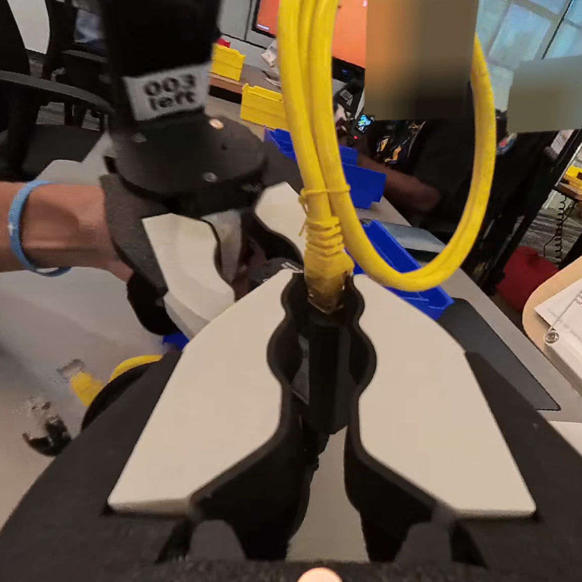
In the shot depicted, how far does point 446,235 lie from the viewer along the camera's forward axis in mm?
1310

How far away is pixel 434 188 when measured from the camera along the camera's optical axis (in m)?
1.241

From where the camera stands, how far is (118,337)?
1.349 ft

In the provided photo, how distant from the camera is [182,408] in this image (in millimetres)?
80

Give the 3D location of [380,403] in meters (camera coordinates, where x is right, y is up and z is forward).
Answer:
(0.018, -0.022, 0.078)

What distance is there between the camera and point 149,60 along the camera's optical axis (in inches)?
7.20

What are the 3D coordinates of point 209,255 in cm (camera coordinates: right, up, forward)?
(-3.4, 1.4, 18.0)

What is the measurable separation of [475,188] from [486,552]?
127 millimetres

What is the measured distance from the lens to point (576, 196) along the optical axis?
2419 mm

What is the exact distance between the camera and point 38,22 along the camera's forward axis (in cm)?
427.4

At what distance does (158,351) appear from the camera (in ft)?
1.324

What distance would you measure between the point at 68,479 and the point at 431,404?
0.064 metres

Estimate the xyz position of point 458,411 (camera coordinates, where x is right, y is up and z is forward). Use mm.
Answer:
(33, -23, 75)

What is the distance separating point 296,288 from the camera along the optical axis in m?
0.120
